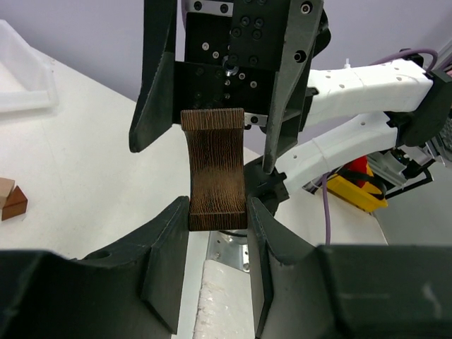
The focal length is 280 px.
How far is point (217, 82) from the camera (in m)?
0.199
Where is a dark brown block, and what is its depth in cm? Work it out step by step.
Location: (15, 207)
Endpoints: (6, 201), (26, 211)
Apparent size = sqrt((26 - 6)^2 + (211 - 201)^2) = 22 px
True size: about 2.9 cm
Depth = focal length * true size / apparent size = 280 * 2.9 / 22 = 36.9 cm
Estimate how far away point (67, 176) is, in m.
0.461
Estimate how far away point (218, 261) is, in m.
0.484
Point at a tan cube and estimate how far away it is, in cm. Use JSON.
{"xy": [7, 183], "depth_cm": 36.3}
